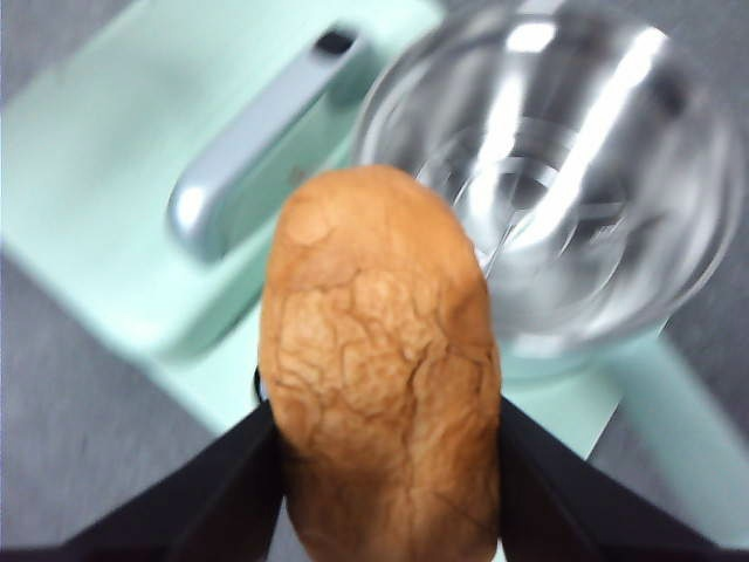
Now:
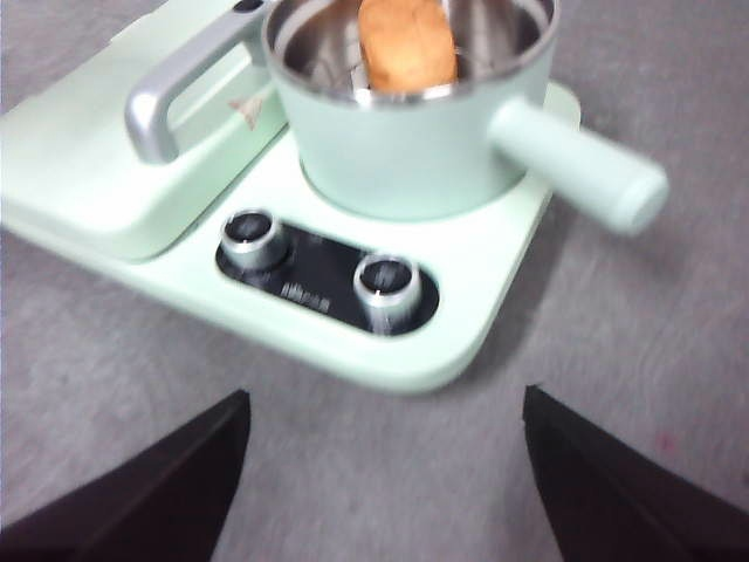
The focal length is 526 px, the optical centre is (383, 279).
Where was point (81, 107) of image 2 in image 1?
[106, 123]
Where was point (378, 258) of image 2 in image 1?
hidden
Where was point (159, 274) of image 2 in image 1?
[191, 384]
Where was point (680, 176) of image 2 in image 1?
out of view
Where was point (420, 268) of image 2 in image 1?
hidden
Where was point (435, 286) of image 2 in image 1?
hidden
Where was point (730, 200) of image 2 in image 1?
out of view
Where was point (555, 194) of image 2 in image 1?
hidden
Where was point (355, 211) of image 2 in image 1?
hidden
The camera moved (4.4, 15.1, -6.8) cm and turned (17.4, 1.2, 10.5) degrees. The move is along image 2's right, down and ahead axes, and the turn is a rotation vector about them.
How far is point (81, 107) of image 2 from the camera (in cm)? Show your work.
Match in image 1: (106, 123)
Lens distortion: small
With the camera's turn undone = (106, 123) rotated by (-17.4, -1.2, -10.5) degrees = (91, 338)
Disparity in y = 338 - 107 = 231 px
Pixels from centre = 338 - 279 = 59 px
Depth = (focal length * move down - pixels from centre * move ahead) / disparity = (526 * 15.1 - 59 * (-6.8)) / 231 = (7942.6 - (-401.2)) / 231 = 8343.8 / 231 = 36.1 cm
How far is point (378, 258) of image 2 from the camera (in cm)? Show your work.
Match in image 1: hidden, so can't triangulate
Depth by eye ~ 26.9 cm
